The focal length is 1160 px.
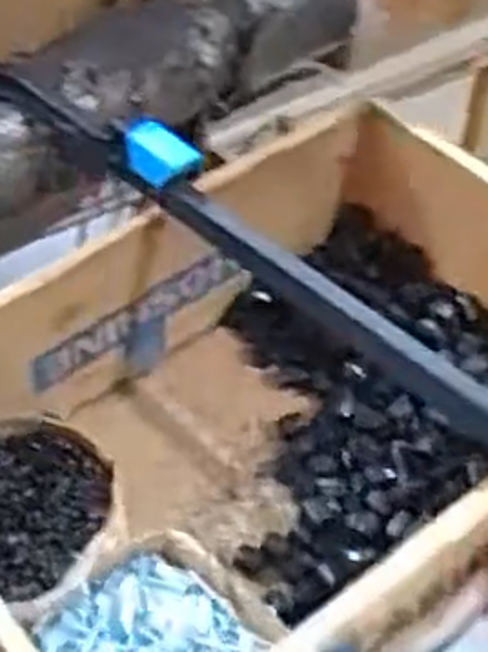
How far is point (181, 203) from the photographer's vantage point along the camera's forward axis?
85.4 cm

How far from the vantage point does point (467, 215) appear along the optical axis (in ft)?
3.219

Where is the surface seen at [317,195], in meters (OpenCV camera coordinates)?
(0.066, -0.118, 1.050)

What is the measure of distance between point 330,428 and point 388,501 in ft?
0.271

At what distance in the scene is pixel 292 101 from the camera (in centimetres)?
131.4

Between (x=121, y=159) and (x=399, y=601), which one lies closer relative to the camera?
(x=399, y=601)

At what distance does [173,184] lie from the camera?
86.8 centimetres

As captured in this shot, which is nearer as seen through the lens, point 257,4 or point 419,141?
point 419,141

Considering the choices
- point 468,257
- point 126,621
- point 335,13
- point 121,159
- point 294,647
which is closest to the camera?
point 294,647

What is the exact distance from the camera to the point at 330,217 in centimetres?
105.8

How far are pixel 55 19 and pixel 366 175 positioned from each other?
327 millimetres

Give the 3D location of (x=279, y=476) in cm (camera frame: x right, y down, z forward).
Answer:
(2.7, 12.0, 95.1)

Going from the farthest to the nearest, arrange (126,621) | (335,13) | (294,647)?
(335,13) → (126,621) → (294,647)

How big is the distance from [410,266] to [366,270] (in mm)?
39

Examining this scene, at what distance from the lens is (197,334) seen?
1.034 metres

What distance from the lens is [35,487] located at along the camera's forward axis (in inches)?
34.11

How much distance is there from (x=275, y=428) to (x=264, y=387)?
0.157ft

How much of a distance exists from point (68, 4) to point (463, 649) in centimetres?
64.9

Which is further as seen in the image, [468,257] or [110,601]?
[468,257]

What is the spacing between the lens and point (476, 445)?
916mm

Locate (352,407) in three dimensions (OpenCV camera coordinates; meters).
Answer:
(0.087, 0.065, 0.966)

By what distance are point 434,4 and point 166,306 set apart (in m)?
0.593

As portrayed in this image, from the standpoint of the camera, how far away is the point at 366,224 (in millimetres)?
1046
